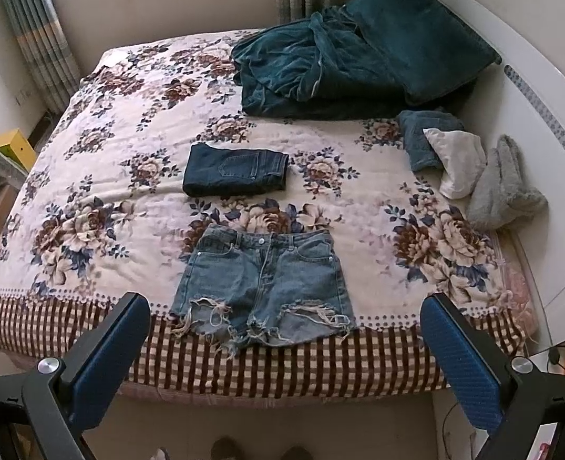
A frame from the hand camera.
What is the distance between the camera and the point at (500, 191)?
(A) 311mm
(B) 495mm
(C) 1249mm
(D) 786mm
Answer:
(D)
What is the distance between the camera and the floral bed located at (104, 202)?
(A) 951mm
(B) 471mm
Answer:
(A)
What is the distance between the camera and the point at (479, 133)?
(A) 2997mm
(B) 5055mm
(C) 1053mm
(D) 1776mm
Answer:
(C)
